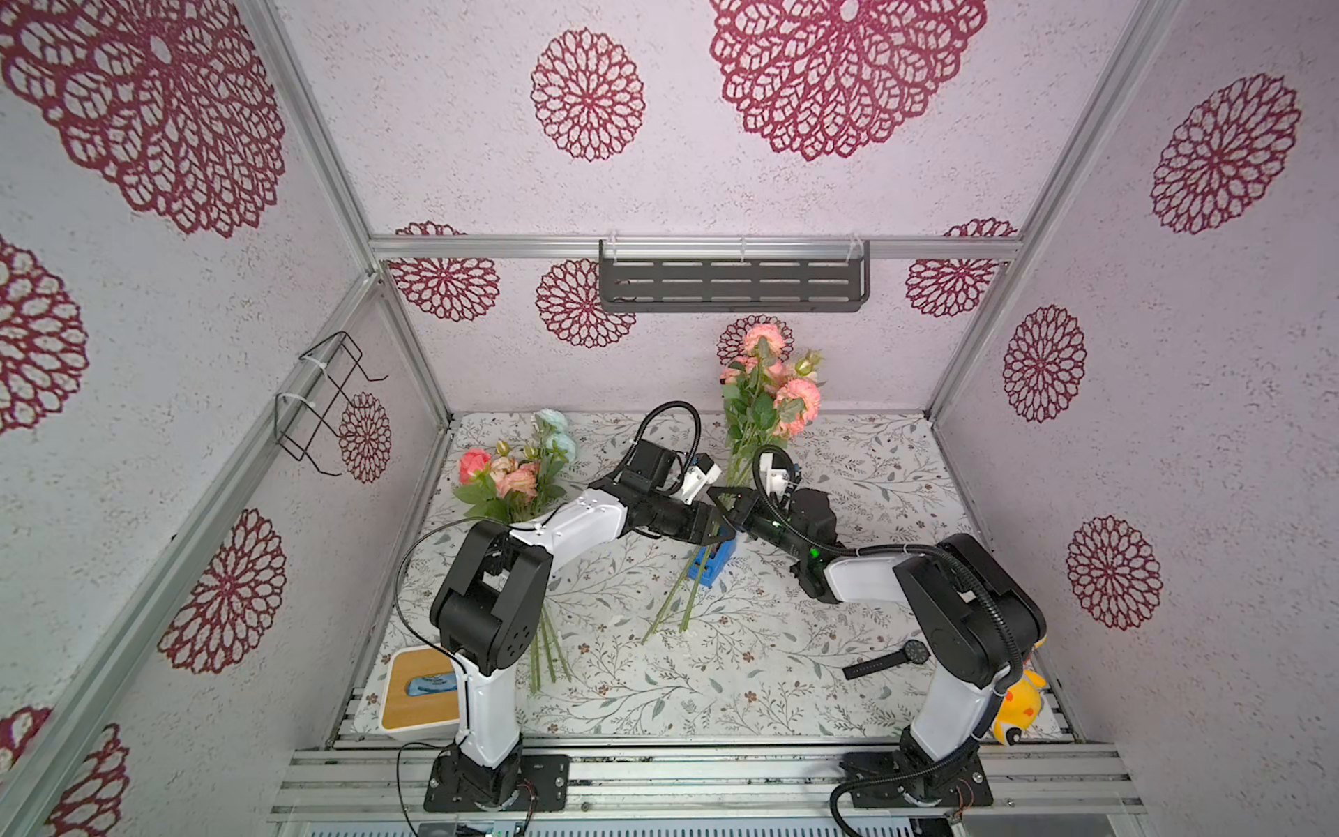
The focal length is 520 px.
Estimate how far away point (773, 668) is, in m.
0.869
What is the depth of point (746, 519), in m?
0.826
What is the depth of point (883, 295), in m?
1.049
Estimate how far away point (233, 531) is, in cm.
67.7
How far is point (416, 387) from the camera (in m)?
1.172
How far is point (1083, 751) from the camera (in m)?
0.797
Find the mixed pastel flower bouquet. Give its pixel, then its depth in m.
(520, 480), 1.009 m
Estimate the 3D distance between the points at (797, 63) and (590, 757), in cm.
106.9
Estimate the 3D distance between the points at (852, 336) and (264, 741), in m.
1.240
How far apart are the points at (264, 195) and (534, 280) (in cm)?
42.0
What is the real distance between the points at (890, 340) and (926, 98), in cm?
46.0
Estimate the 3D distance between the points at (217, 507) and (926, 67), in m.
1.120
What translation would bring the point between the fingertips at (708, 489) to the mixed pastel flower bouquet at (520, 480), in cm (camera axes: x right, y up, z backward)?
-35.7, 1.2, -10.3
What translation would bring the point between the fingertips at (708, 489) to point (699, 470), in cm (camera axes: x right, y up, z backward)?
-1.9, 3.5, 6.2
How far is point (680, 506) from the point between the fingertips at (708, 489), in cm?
10.3
